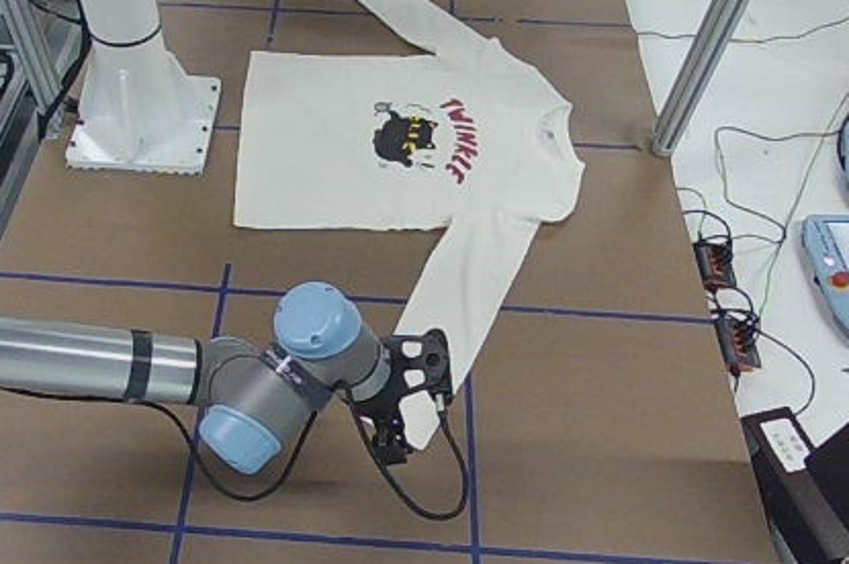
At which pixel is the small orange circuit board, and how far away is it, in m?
(712, 256), 1.381 m
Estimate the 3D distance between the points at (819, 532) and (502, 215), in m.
0.673
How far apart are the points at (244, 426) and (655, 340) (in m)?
0.776
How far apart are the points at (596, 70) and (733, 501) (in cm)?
94.6
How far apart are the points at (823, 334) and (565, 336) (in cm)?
51.3
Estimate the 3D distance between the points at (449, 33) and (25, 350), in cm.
125.2
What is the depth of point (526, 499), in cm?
104.8
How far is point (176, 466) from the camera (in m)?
1.074
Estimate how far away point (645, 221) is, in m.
1.346
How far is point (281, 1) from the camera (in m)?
1.729
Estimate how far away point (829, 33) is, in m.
1.852
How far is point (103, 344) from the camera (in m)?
0.787
